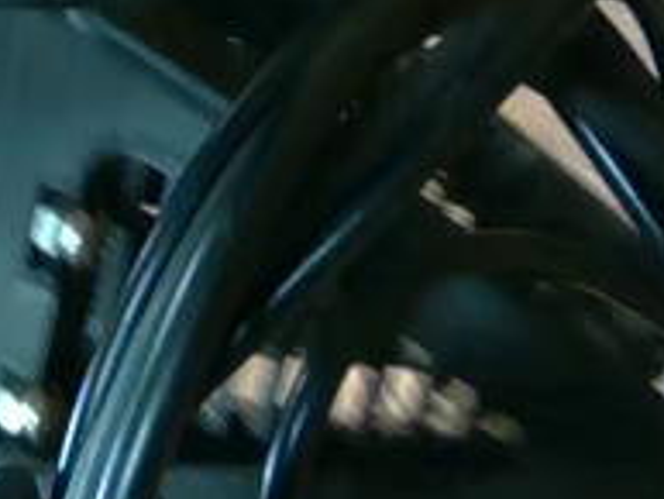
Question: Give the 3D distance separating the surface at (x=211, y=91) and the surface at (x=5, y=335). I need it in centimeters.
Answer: 3.4 centimeters

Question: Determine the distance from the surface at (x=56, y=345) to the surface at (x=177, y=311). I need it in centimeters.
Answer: It's about 3.4 centimeters.

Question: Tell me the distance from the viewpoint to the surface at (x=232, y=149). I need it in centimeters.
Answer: 9.4 centimeters.

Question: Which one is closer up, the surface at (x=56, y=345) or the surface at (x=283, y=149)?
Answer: The closer one is the surface at (x=283, y=149).

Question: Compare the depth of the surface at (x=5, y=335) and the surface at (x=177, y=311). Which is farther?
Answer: It's the surface at (x=5, y=335).

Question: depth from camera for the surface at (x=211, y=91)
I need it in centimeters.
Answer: The camera is 10.7 centimeters from the surface at (x=211, y=91).

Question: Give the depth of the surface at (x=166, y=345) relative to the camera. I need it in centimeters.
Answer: It's 8.6 centimeters away.

